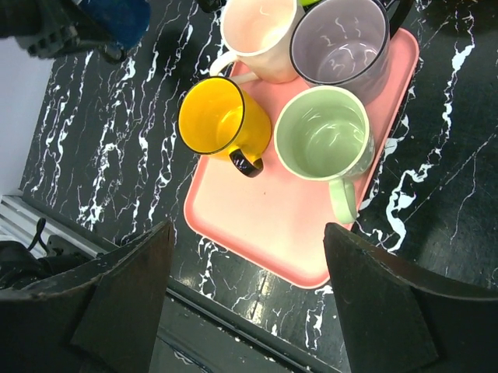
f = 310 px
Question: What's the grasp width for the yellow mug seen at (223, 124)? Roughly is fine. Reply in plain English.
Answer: Probably around 8cm.

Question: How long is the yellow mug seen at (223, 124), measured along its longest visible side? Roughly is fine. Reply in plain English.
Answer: Best guess, 11cm.

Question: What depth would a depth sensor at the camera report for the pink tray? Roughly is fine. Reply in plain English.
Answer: About 38cm from the camera.

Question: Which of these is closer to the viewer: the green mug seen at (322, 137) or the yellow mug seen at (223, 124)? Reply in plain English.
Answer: the green mug

